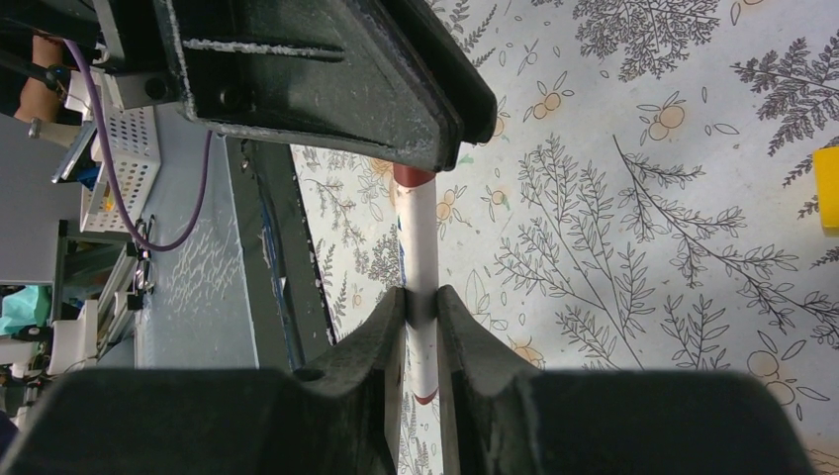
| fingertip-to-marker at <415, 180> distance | 1.6 inches. |
